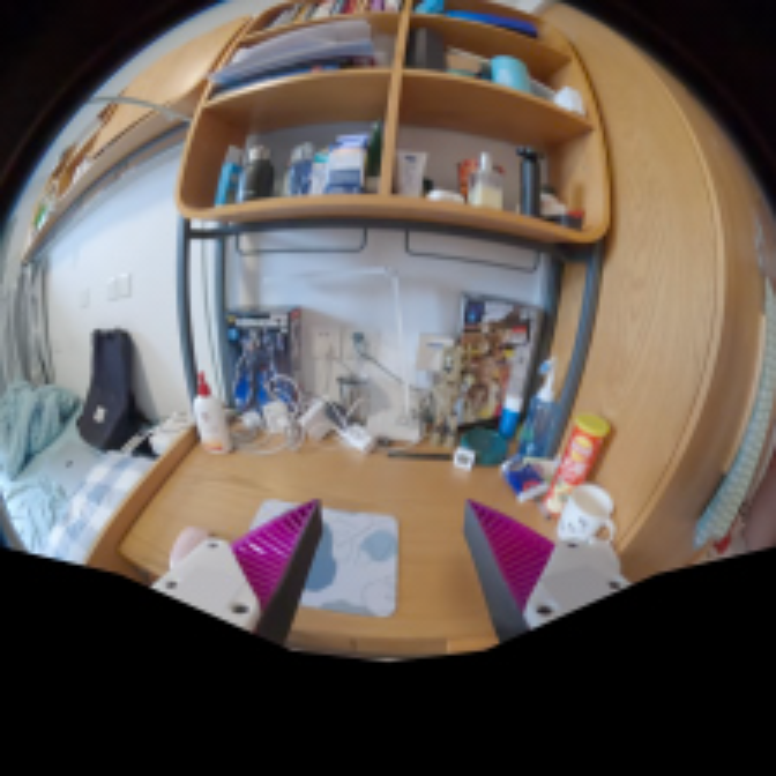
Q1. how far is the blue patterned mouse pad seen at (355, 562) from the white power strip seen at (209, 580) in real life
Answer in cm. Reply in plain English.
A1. I get 43 cm.

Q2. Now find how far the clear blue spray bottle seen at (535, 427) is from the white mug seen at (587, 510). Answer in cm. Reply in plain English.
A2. Best guess: 29 cm.

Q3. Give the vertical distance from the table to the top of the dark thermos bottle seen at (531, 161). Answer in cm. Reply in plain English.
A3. Its top is 71 cm up.

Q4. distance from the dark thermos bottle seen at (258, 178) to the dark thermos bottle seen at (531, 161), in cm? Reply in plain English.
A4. Looks like 53 cm.

